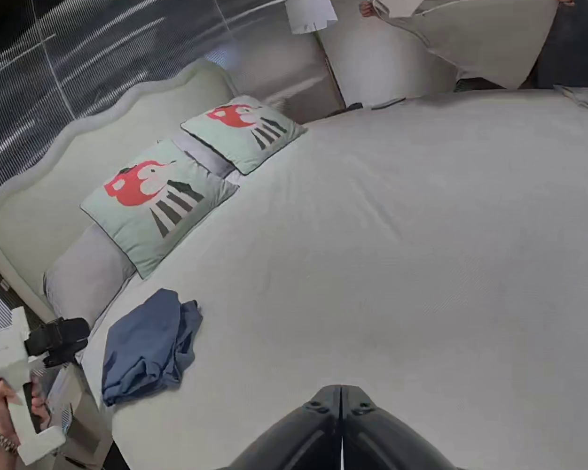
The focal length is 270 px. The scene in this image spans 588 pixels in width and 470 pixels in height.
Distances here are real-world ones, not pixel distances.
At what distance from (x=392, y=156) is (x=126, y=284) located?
2.863 ft

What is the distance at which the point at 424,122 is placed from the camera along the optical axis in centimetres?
68.4

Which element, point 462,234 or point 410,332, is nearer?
point 410,332

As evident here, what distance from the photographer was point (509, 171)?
0.337m

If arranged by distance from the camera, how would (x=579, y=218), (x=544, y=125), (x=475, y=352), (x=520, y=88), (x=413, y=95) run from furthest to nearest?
(x=413, y=95), (x=520, y=88), (x=544, y=125), (x=579, y=218), (x=475, y=352)

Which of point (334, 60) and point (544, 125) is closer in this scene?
point (544, 125)

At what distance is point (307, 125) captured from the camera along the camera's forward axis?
1.390 meters

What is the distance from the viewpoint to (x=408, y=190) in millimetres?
419

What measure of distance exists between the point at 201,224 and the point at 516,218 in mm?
783

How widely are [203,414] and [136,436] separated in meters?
0.156

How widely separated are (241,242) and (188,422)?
1.185 ft

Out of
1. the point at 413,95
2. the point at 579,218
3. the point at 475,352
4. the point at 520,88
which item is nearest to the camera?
the point at 475,352

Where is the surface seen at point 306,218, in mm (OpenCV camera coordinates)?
(23, -32, 500)

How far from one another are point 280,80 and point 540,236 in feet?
7.212

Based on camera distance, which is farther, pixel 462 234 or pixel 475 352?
pixel 462 234

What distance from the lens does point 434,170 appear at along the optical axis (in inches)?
17.14

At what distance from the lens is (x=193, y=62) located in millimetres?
1355

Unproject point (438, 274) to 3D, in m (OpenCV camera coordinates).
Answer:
(0.155, 0.040, 0.257)

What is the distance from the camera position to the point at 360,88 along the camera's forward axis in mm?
2474

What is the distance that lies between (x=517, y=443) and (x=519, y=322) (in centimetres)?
10.9

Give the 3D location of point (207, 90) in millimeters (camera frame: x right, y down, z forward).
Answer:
(-533, -848, 1406)

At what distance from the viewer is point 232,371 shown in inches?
11.50

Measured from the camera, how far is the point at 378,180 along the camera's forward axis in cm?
49.5
